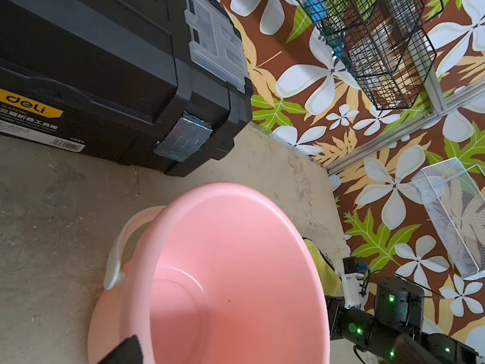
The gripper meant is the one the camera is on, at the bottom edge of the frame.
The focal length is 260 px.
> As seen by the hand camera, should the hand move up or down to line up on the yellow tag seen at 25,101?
Up.
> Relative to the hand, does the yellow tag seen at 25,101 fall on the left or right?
Left.
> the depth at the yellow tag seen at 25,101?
24.1cm.
